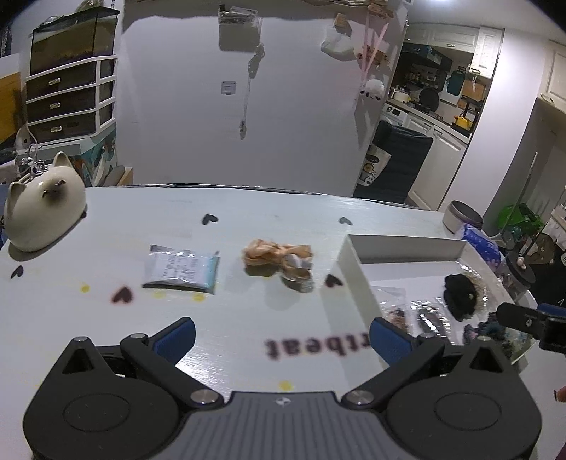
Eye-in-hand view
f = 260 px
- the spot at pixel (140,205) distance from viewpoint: 43 centimeters
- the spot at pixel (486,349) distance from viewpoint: 7 centimeters
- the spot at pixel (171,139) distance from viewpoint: 96 centimeters
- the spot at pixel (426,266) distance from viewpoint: 45 centimeters
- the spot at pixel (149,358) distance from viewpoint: 8 centimeters
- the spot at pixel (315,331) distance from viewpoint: 32 centimeters
